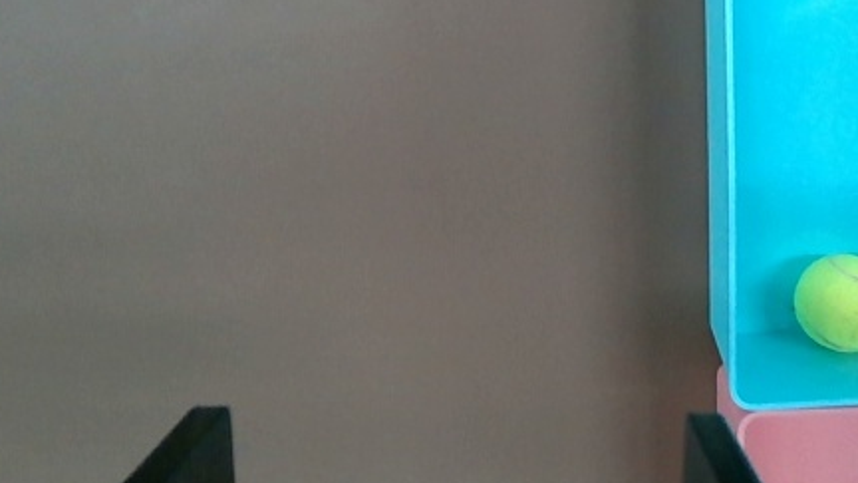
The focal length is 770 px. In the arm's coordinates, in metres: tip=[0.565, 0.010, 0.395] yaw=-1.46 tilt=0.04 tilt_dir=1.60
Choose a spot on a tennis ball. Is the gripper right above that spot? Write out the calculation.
Tennis ball: pixel (847, 303)
Going straight down, the gripper lands at: (519, 170)
Offset right in the picture ~ 0.223 m
Offset up in the picture ~ -0.087 m
Picture right, in the arm's axes = (cos(yaw), sin(yaw)) = (cos(-1.46), sin(-1.46)) = (0.111, -0.994)
Picture up, in the arm's axes = (-sin(yaw), cos(yaw)) = (0.994, 0.111)
Move = offset right * picture right + offset up * picture up = 0.223 * (0.111, -0.994) + (-0.087) * (0.994, 0.111) = (-0.062, -0.231) m
New position = tip + move = (0.565, 0.010) + (-0.062, -0.231) = (0.503, -0.221) m
Length of the move = sqrt((-0.062)**2 + (-0.231)**2) = 0.239 m
Lined up (within 0.02 m)? 0.239 >= 0.02, so no
